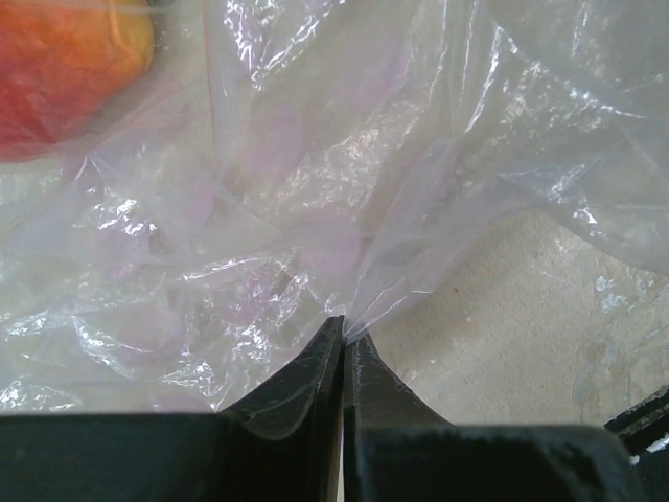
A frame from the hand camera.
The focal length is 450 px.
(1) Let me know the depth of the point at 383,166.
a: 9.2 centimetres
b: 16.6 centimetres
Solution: b
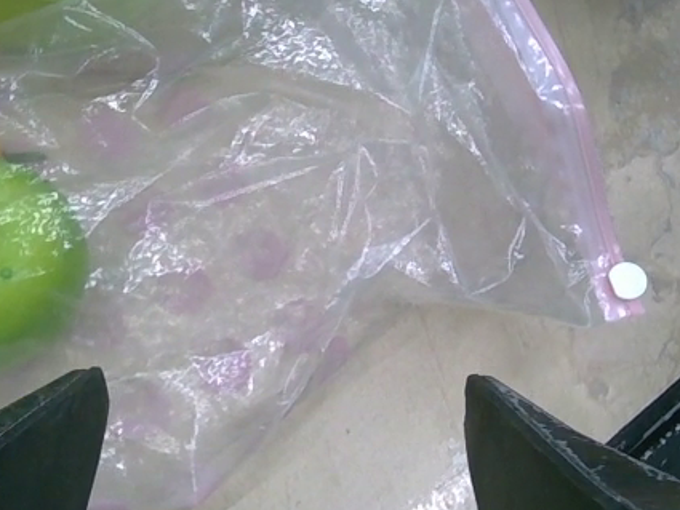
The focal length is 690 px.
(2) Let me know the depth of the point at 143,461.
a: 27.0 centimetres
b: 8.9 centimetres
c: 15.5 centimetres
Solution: a
